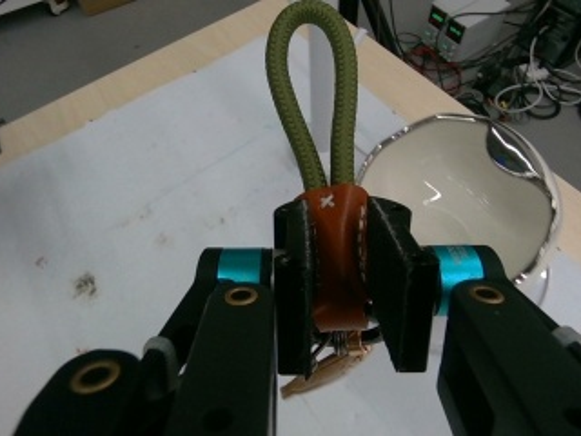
**How far off is the keychain at x=336, y=260 from the glossy white eggshell-shaped bowl at x=458, y=206? In mm, please.**
246 mm

**Need depth of the glossy white eggshell-shaped bowl at x=458, y=206 from the camera. In mm, please.**
306 mm

**Okay, the spot at x=29, y=198 versus the keychain at x=336, y=260: which one's closer to the camera?**
The keychain at x=336, y=260

**What's the range from the camera to the spot at x=561, y=148? In mm, please.**
1158 mm

